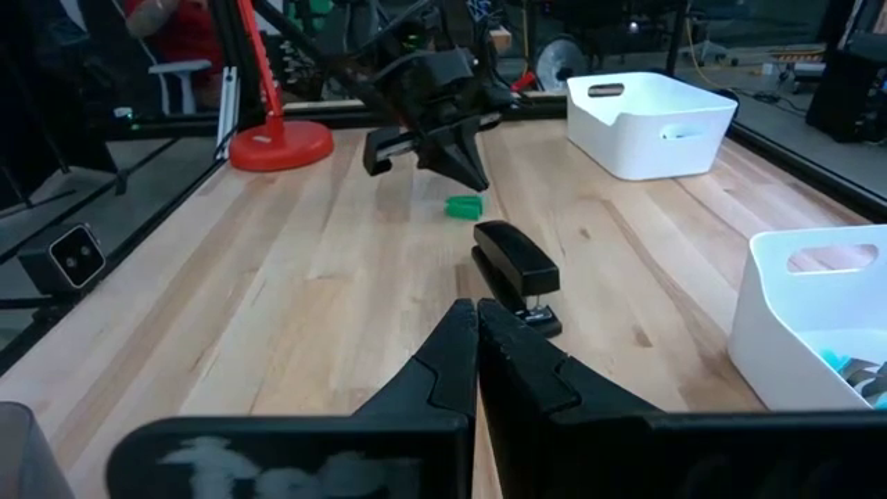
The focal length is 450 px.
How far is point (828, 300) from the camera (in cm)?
29.2
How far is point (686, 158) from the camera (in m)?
0.514
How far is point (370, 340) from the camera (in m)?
0.322
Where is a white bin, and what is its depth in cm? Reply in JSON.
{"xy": [652, 130], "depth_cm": 48.7}
